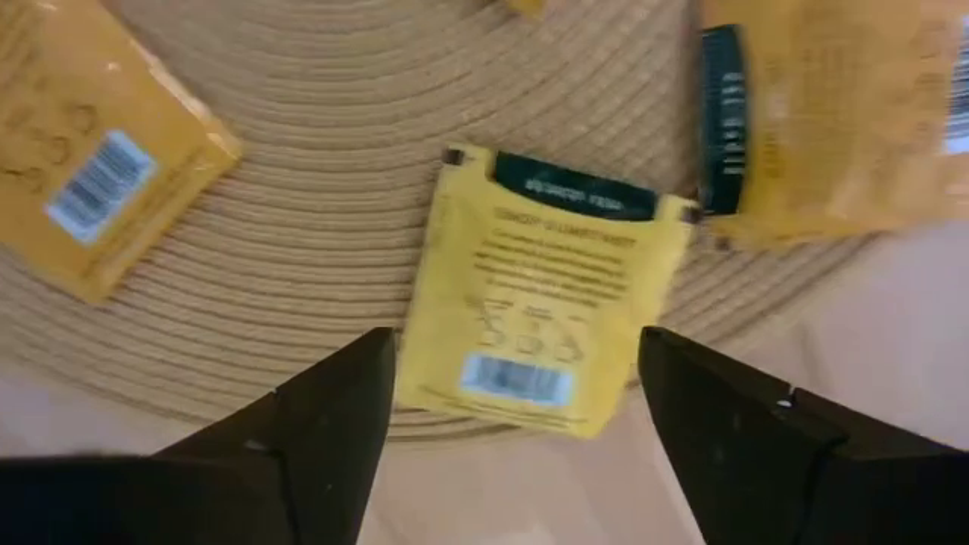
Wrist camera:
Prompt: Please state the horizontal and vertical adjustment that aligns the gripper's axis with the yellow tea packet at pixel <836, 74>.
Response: 0.072 m right, 0.059 m up

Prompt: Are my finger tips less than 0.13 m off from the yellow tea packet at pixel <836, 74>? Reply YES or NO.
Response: YES

